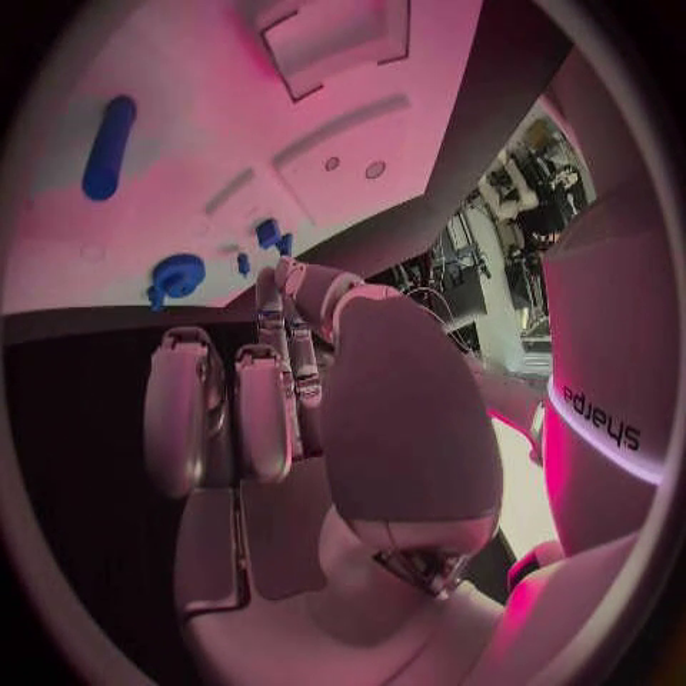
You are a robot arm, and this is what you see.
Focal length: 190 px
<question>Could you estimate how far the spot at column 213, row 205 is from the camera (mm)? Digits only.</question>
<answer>122</answer>
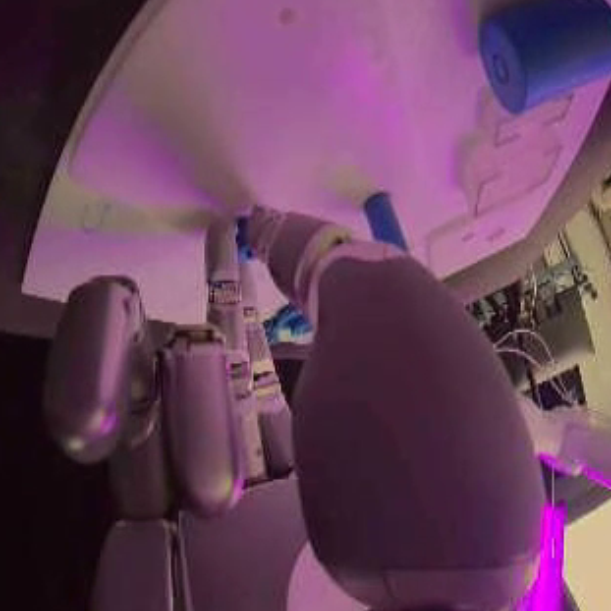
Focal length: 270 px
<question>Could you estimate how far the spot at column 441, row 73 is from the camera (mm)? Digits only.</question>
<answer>88</answer>
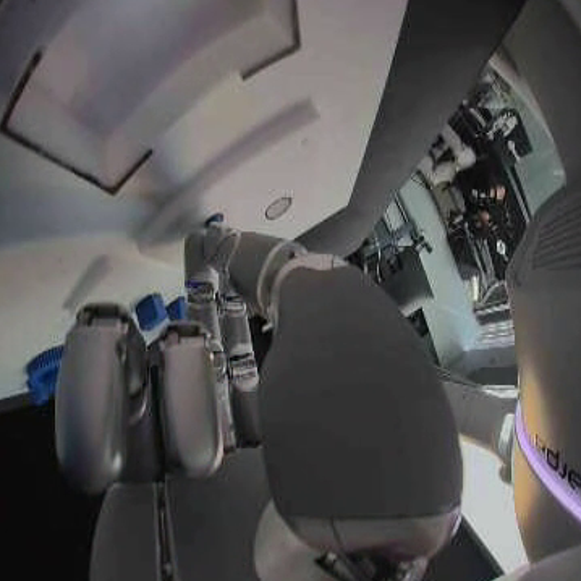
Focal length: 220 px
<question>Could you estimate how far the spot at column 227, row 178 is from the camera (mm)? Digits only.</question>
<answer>100</answer>
